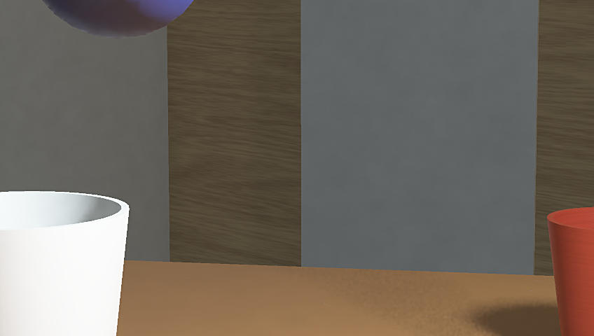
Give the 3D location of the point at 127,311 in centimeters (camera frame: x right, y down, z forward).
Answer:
(-9.7, 8.2, 103.9)

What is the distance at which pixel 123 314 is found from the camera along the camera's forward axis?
1.033m

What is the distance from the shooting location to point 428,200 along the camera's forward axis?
3.127m

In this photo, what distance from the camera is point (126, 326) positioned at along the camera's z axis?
3.295 feet

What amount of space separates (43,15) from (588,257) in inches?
145.46

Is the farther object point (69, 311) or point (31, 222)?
point (31, 222)

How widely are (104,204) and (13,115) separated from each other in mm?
3749

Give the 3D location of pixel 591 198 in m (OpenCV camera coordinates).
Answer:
(0.622, 0.064, 3.846)

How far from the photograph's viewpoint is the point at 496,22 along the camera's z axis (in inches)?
120.49

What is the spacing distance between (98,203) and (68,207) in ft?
0.052

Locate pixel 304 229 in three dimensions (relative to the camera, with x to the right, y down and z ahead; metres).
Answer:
(0.013, 0.107, 3.175)

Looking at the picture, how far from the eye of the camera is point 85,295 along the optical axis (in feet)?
2.266

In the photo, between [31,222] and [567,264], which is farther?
[567,264]

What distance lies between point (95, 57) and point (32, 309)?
395.2 centimetres

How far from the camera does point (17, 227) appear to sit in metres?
0.755

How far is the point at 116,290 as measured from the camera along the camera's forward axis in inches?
27.98

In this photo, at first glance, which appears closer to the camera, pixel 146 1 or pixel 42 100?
pixel 146 1

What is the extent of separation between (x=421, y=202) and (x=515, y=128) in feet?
0.677

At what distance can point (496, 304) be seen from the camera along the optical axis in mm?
1056

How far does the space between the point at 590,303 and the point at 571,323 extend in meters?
0.018

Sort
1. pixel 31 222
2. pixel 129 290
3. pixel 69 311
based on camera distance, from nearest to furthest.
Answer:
pixel 69 311 → pixel 31 222 → pixel 129 290

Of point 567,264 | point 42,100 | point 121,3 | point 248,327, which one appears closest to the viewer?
point 121,3

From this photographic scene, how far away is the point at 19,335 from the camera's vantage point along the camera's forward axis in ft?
2.237
